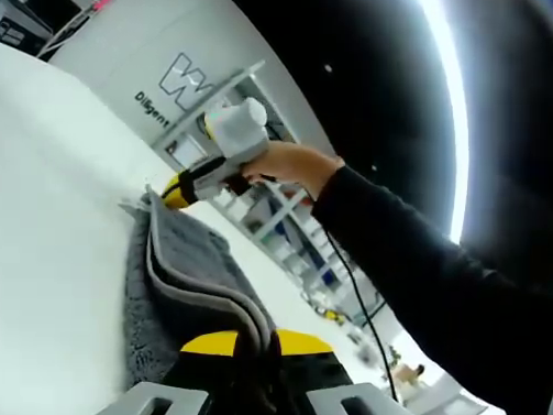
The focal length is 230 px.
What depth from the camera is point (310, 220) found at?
123.49 inches

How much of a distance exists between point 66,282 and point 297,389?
12.8 centimetres

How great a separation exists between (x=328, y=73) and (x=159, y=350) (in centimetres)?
309.3

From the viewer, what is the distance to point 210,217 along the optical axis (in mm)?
783

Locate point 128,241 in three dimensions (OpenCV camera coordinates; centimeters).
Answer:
(-13.9, 3.0, 18.7)

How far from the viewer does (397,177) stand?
322.5 centimetres

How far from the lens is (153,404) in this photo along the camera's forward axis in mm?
47

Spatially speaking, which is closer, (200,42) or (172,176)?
(172,176)

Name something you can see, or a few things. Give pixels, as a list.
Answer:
- dark grey towel (185, 283)

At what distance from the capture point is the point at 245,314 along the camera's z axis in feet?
0.348

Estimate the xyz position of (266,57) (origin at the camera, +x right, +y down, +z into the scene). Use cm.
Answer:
(-7.1, -183.2, 243.7)

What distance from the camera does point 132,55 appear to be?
1.674 meters

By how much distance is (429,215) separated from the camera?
3.195 metres

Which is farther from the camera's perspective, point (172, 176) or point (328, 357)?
point (172, 176)

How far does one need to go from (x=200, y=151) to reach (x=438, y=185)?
9.925ft

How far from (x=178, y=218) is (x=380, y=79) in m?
2.718

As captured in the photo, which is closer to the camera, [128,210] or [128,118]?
[128,210]

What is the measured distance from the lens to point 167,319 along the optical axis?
0.121 meters
